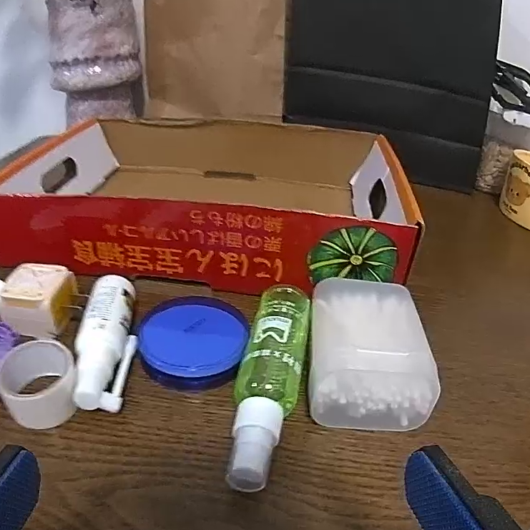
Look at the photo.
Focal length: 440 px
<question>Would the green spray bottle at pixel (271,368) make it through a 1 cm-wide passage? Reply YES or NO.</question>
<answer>NO</answer>
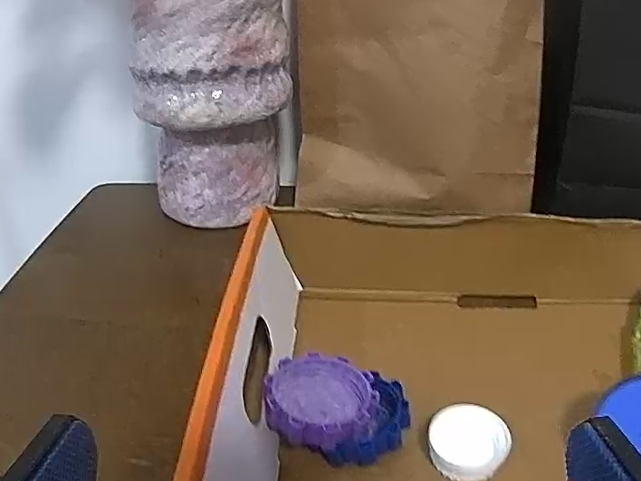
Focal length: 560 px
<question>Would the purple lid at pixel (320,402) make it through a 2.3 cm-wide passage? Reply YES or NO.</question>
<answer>NO</answer>
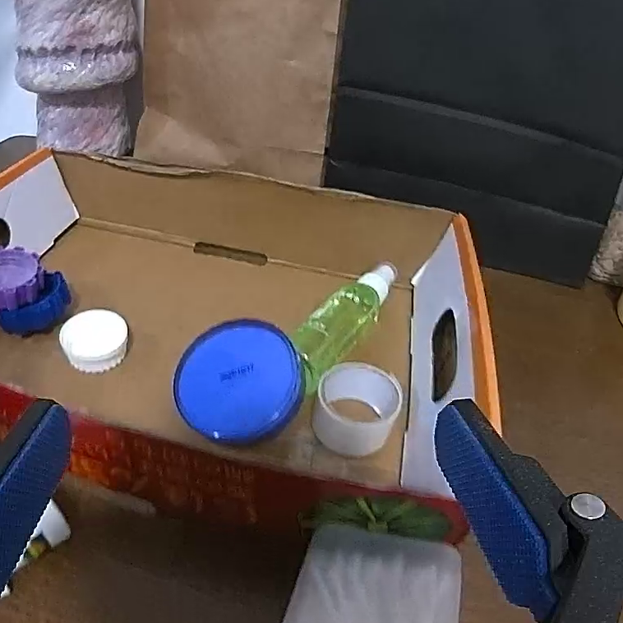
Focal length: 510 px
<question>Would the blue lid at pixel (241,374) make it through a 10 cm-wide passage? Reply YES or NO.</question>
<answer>YES</answer>
